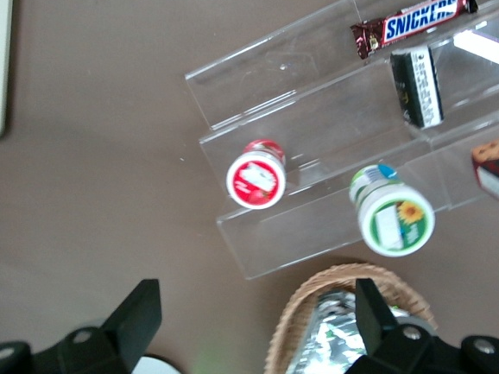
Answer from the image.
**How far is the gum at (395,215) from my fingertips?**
approx 138 millimeters

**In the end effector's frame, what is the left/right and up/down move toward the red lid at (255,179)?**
14 millimeters to the left, then 22 millimeters up

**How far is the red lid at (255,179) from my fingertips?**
approx 163 millimeters

